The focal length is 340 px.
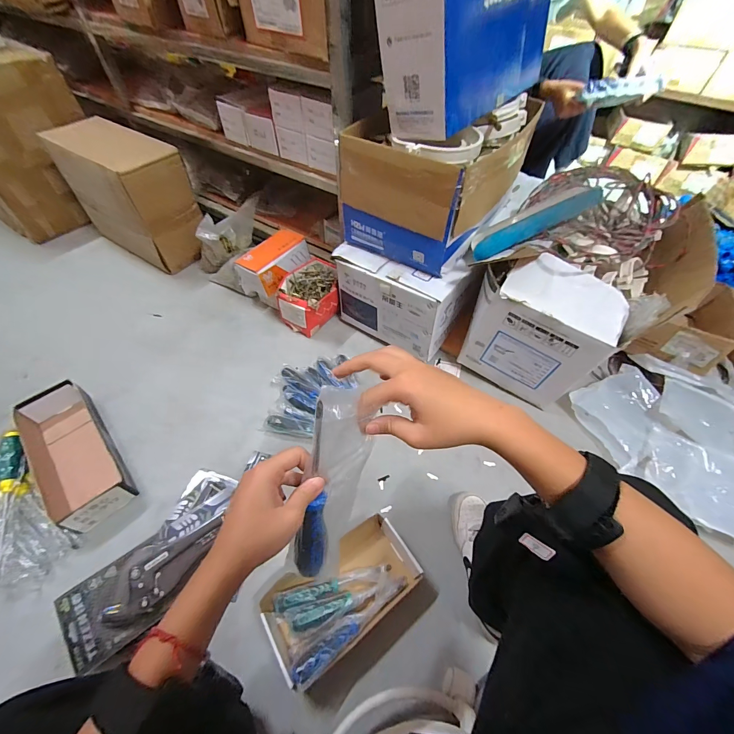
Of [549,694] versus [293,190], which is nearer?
[549,694]

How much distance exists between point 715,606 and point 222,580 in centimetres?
31.1

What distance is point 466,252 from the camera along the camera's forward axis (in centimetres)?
78.9

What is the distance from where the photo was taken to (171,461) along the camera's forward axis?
2.465 ft

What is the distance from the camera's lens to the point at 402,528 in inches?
26.87

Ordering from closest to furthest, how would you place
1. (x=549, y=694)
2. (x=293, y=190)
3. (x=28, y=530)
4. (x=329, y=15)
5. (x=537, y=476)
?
(x=537, y=476), (x=549, y=694), (x=329, y=15), (x=28, y=530), (x=293, y=190)

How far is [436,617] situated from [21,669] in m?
0.664

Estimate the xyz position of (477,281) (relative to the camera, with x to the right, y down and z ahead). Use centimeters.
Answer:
(27.1, -20.8, 82.6)

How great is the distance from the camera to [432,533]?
674 millimetres

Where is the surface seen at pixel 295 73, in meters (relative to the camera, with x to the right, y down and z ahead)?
(-0.146, -0.596, 0.685)

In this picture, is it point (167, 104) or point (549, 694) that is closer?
point (549, 694)

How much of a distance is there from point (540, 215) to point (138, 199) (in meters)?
0.996

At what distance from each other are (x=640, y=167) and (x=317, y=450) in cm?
182.2

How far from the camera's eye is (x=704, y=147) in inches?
48.44

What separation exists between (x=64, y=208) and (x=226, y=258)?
2.159 ft

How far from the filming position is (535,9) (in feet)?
2.065

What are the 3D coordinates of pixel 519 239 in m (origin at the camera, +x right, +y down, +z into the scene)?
(0.314, -0.263, 0.695)

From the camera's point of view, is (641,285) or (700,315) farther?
(700,315)

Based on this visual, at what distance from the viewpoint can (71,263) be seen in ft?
3.795

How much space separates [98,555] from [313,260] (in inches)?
32.21

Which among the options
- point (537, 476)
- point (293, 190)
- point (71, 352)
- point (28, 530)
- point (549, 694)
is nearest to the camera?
point (537, 476)

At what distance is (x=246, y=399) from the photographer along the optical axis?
32.88 inches

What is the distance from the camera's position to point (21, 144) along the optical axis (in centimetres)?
100.8
